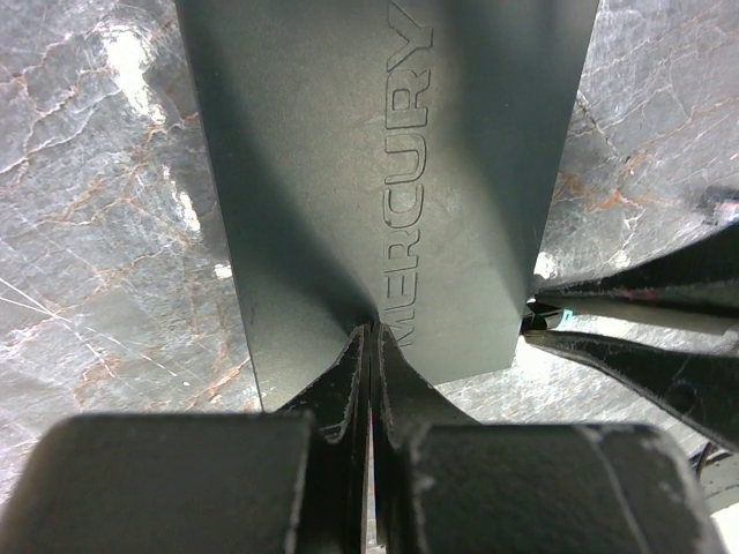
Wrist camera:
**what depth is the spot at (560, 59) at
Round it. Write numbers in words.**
twelve centimetres

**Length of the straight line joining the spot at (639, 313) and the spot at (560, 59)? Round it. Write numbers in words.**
nine centimetres

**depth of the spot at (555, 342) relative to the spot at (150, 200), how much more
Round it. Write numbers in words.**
four centimetres

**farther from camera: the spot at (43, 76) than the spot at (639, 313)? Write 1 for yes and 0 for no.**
0

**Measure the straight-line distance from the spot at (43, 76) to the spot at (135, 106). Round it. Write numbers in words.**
two centimetres

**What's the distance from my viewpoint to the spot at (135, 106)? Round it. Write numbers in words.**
twelve centimetres

